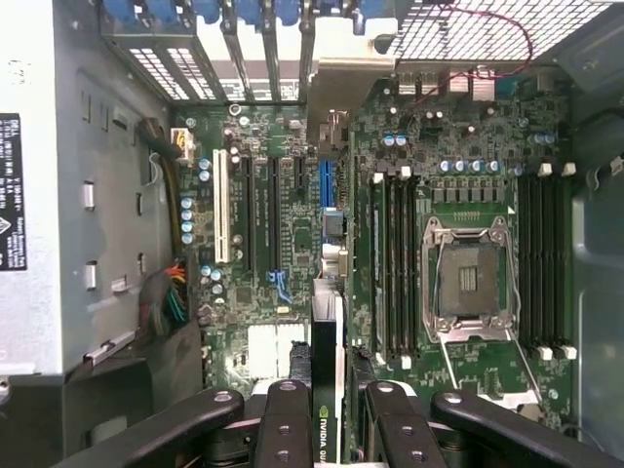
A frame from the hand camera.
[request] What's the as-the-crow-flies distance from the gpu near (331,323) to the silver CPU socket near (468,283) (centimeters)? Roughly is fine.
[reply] 22 cm.
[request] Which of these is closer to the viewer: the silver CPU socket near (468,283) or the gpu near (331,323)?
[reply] The gpu.
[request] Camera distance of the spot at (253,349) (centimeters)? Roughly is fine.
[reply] 30 cm.
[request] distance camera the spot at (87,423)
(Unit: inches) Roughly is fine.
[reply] 6 in.
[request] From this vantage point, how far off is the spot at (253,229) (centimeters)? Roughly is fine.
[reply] 30 cm.
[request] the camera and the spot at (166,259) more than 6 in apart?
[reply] Yep.
